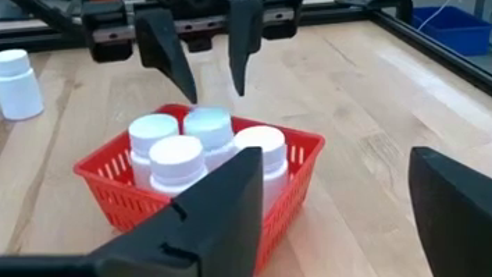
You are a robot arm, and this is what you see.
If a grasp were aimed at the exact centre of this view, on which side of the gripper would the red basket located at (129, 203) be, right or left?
left
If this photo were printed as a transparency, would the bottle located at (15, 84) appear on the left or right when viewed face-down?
right
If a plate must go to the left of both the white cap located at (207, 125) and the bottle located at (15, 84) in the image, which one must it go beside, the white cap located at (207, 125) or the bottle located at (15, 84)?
the bottle
